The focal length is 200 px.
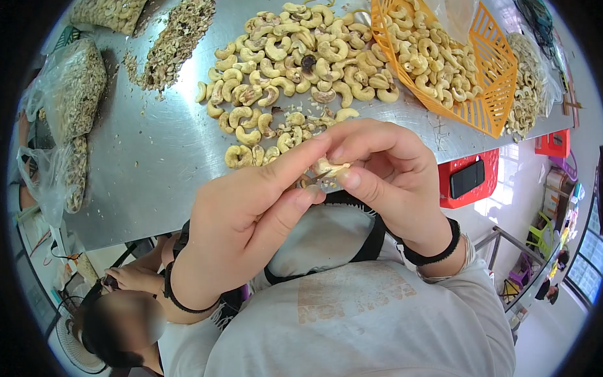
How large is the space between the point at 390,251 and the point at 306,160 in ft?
0.809

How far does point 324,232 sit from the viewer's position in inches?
11.26

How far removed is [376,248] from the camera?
0.895 ft

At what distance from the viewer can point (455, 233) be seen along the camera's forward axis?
167mm

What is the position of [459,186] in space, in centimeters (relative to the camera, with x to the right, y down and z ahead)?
(45.4, -0.6, 44.0)

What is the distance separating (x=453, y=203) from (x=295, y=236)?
0.500 metres

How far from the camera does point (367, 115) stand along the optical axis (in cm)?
20.1

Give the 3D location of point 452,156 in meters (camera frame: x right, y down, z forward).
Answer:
(0.209, -0.046, 0.216)

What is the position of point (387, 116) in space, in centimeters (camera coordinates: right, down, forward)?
(9.7, -8.3, 20.1)

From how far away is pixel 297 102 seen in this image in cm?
19.8

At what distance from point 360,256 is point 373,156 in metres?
0.165

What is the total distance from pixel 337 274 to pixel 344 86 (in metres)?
0.202

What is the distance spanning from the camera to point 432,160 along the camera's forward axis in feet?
0.365

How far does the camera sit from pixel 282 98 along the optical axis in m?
0.197

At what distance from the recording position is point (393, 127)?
10.3 cm

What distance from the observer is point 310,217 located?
1.048ft

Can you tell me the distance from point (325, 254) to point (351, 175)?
0.576 feet
